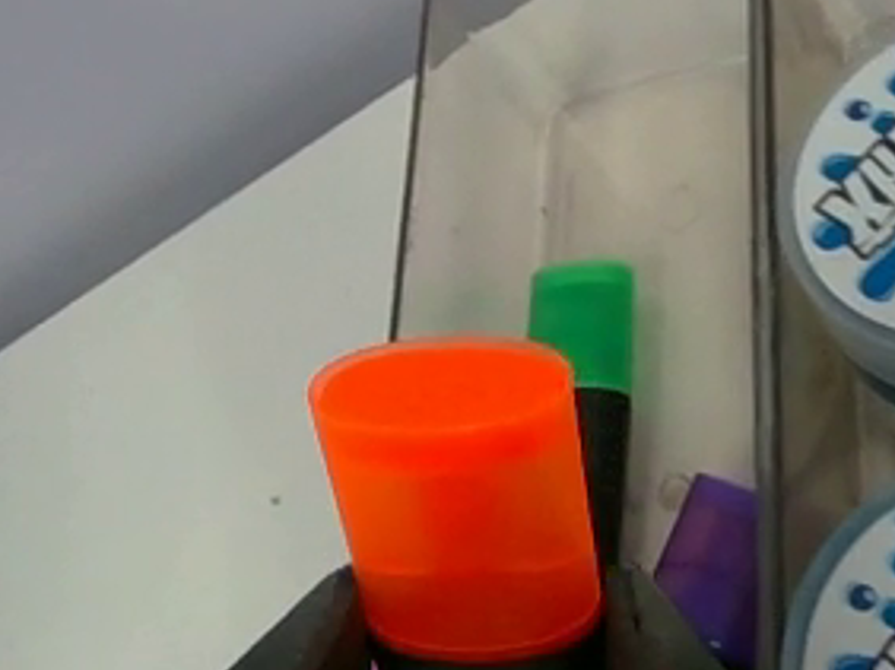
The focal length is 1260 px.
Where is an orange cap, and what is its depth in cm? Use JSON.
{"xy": [449, 439], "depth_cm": 11.7}
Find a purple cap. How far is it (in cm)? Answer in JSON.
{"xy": [709, 550], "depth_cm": 25.0}
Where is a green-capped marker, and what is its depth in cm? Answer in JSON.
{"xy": [582, 300], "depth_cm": 28.3}
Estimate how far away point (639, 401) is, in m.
0.288
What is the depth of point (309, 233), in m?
0.364
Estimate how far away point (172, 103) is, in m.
0.375
